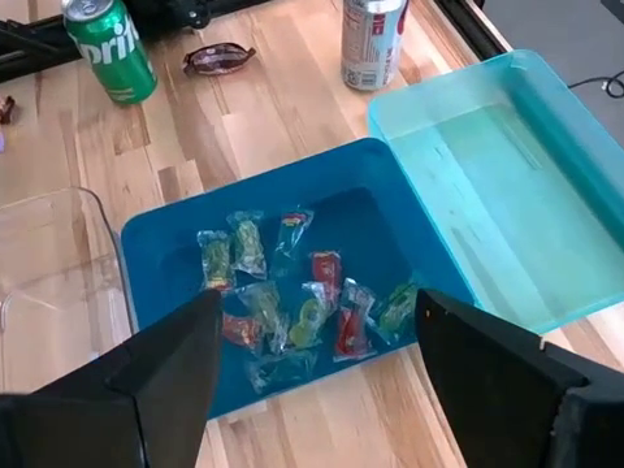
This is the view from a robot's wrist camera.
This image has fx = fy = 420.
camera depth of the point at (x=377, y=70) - 0.471 m
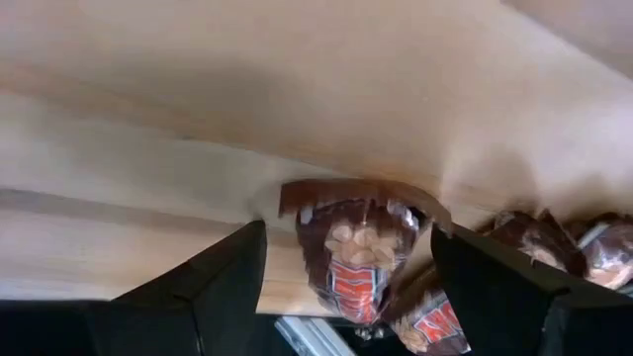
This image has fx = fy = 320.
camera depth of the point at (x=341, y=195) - 0.089 m
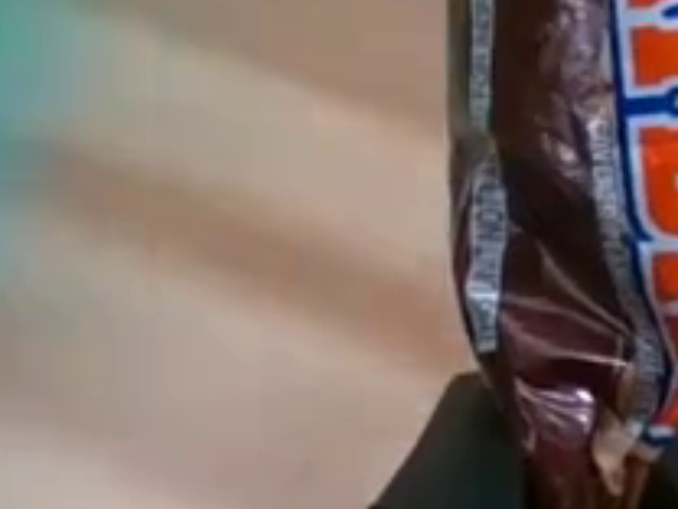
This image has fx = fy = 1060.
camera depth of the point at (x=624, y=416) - 0.078 m
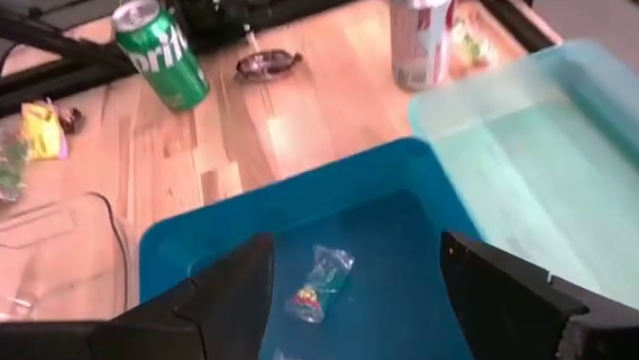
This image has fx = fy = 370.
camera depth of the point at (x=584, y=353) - 0.053 m
